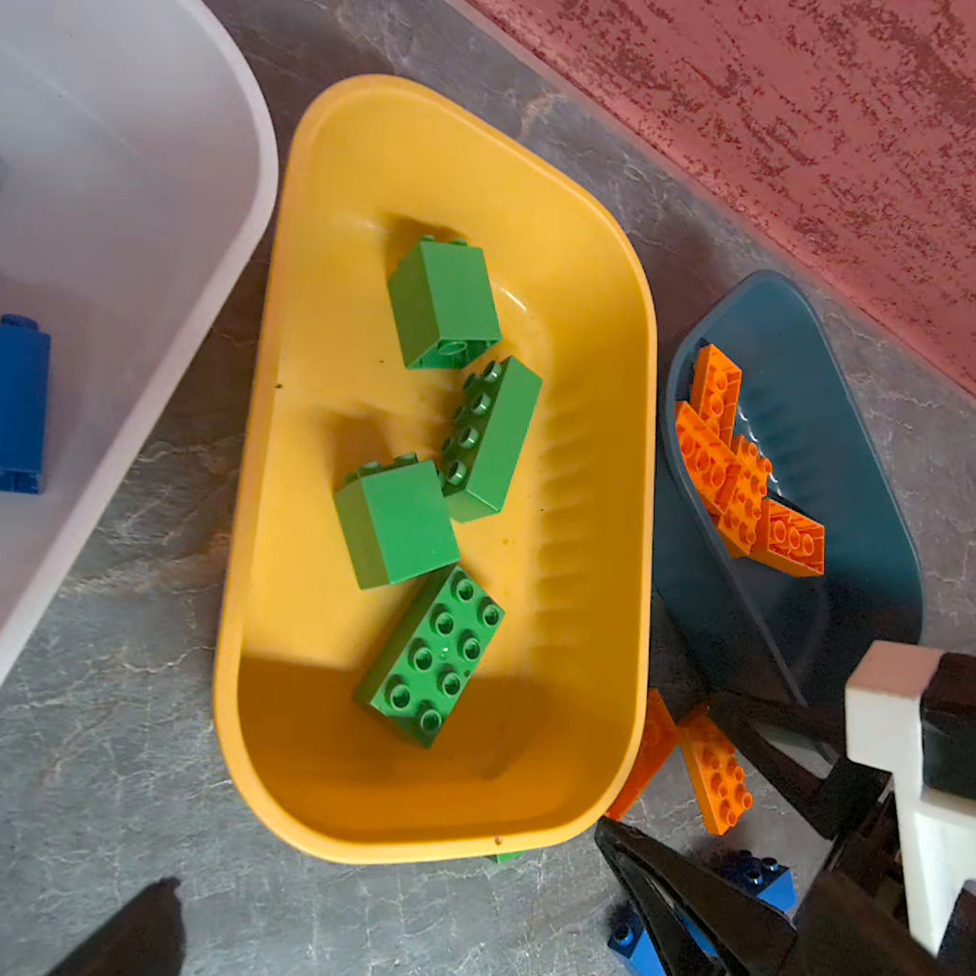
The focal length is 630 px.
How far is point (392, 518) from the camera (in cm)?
23.4
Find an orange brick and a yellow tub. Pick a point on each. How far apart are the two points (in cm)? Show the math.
Orange brick: at (665, 731), depth ≈ 33.8 cm
Yellow tub: at (399, 169), depth ≈ 24.7 cm
Difference in the image plane ≈ 26.4 cm
Depth difference = 33.8 - 24.7 = 9.1 cm
Straight-line distance = √(difference in the image plane² + depth difference²) = √(26.4² + 9.1²) = 27.9 cm
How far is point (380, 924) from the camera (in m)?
0.252
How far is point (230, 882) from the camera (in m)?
0.223
